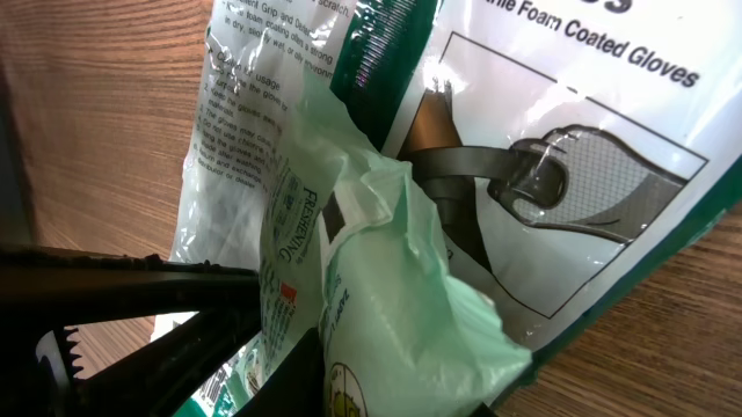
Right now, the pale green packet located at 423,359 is 38 millimetres from the gripper tips.
